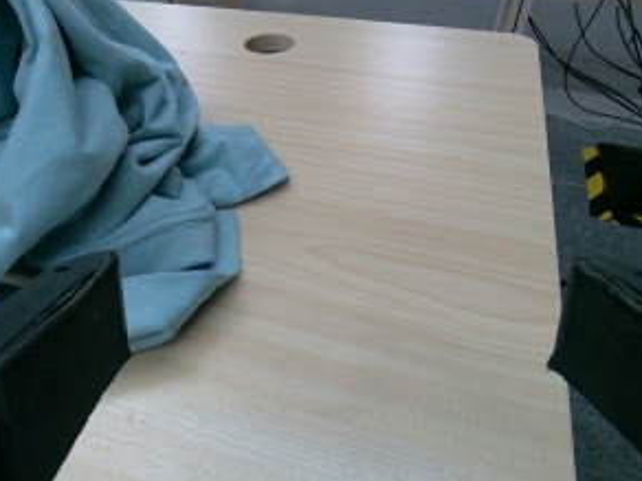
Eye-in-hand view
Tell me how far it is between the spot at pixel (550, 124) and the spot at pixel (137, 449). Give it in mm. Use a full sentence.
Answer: In the real scene, the spot at pixel (550, 124) and the spot at pixel (137, 449) are separated by 1653 mm, point to point.
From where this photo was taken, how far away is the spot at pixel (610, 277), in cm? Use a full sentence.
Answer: Relative to the camera, the spot at pixel (610, 277) sits at a depth of 8.2 cm.
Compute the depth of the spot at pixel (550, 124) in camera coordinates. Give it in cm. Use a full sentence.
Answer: Along the camera's viewing axis, the spot at pixel (550, 124) is 155.8 cm out.
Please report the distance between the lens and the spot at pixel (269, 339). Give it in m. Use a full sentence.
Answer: The depth of the spot at pixel (269, 339) is 0.225 m.
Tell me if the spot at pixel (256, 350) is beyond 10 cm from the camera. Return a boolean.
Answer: True
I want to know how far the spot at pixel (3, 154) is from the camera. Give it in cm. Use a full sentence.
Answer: In this image, the depth of the spot at pixel (3, 154) is roughly 19.0 cm.
